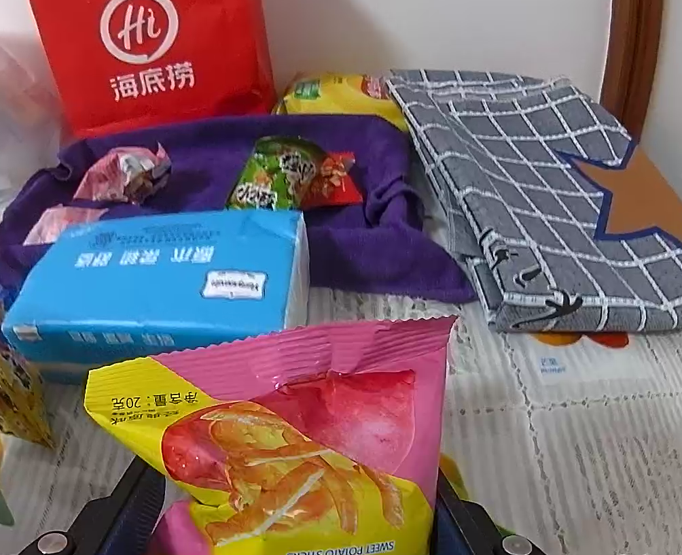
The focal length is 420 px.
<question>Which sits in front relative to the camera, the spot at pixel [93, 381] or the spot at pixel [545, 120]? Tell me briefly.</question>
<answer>The spot at pixel [93, 381] is nearer.</answer>
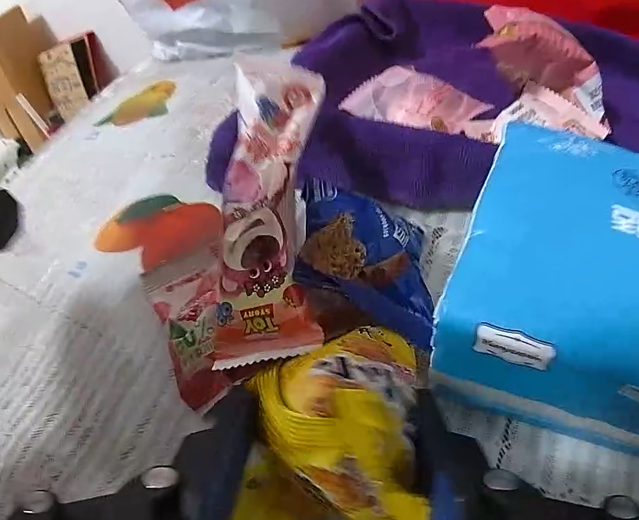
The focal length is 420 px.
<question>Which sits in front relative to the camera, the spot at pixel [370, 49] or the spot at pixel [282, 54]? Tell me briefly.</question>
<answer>The spot at pixel [370, 49] is nearer.</answer>
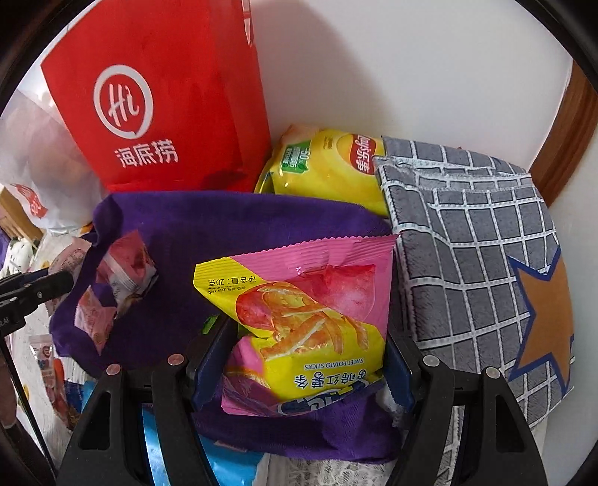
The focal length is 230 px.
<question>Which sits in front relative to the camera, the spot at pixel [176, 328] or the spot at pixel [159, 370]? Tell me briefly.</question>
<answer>The spot at pixel [159, 370] is nearer.</answer>
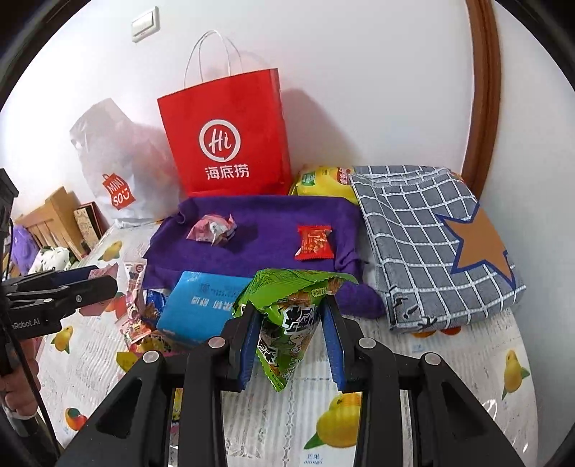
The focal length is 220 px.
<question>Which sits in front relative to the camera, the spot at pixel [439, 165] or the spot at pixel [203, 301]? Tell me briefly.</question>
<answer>The spot at pixel [203, 301] is nearer.</answer>
